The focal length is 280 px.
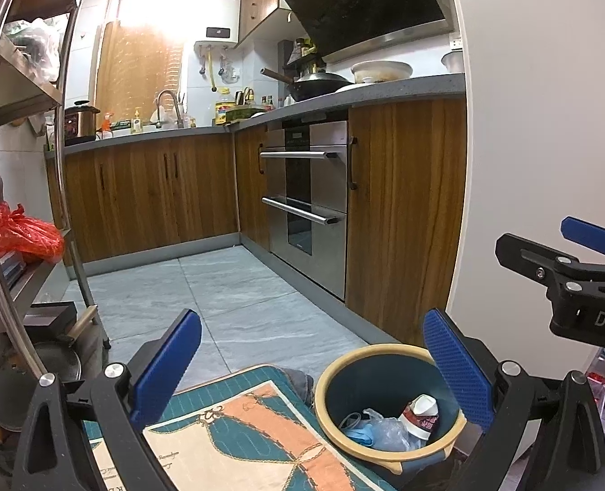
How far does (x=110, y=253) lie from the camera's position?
4.516 ft

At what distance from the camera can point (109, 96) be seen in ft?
4.934

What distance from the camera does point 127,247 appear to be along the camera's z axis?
142.7 centimetres

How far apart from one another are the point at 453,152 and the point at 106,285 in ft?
5.407

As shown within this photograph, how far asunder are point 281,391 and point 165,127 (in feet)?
6.443

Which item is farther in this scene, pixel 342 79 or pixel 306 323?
pixel 342 79

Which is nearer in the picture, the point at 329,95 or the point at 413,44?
the point at 329,95

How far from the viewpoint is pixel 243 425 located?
1.190 feet

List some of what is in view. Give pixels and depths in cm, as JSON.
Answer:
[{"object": "small paper cup", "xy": [422, 413], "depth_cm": 41.3}, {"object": "crumpled plastic bag", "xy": [381, 429], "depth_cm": 41.8}]

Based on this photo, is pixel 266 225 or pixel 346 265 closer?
pixel 346 265

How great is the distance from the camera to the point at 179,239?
1.595 metres

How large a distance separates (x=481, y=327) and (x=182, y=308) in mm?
1094

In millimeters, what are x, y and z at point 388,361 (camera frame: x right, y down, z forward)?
(164, 227, 487)

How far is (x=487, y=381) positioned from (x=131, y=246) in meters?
1.751

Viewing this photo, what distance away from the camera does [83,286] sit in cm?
70.8

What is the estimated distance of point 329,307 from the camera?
3.414ft

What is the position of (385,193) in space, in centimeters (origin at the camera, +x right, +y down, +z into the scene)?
(21.1, -13.2, 68.1)

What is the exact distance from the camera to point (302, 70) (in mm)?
1675
